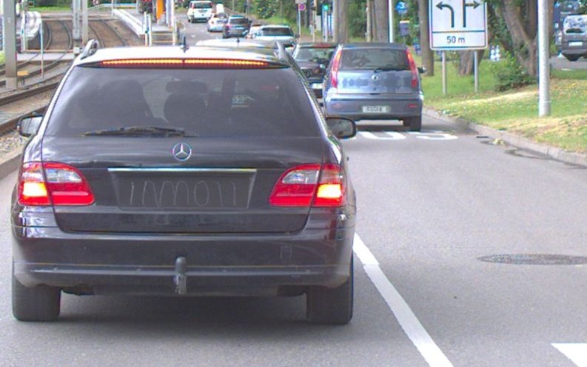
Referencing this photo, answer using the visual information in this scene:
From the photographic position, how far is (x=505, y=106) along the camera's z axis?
47324 millimetres

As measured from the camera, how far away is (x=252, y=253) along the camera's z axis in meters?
12.1

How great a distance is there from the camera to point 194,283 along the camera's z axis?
12031mm

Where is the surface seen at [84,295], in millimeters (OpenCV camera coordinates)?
(-1035, 551, 12597)

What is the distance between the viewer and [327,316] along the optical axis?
1311cm

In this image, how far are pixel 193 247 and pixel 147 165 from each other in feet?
1.56

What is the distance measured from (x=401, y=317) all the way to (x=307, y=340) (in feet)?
3.98

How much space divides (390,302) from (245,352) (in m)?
2.63

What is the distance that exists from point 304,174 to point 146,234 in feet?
2.65

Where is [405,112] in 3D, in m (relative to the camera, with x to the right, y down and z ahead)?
(1.82, -1.15, 41.29)

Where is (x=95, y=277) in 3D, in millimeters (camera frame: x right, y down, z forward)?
(-947, 445, 12109)

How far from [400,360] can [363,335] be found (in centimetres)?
100

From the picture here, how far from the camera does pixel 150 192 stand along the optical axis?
12216 mm

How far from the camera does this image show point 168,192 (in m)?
12.2

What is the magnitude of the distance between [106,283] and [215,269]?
530 millimetres

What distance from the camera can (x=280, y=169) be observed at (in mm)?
12073

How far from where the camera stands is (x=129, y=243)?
476 inches

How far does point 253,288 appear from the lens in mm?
12149
